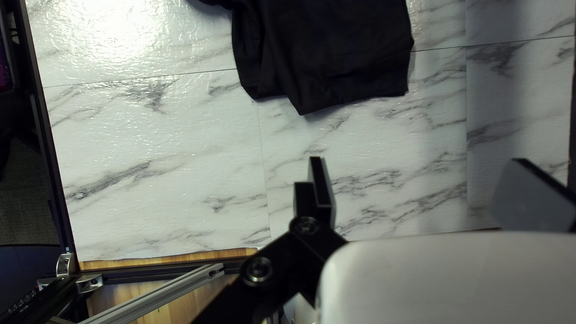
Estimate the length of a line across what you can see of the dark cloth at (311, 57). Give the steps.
True span ≈ 24.7 cm
Opposite edges: (234, 57), (409, 57)
Apparent span = 409 - 234 = 175 px
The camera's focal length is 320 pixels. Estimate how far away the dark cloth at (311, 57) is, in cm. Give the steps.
Depth = focal length * true span / apparent span = 320 * 24.7 / 175 = 45.2 cm
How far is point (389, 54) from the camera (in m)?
0.446
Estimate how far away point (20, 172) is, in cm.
136.6
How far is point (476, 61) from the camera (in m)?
0.455
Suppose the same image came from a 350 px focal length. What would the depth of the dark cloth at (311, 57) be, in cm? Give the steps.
Depth = focal length * true span / apparent span = 350 * 24.7 / 175 = 49.4 cm
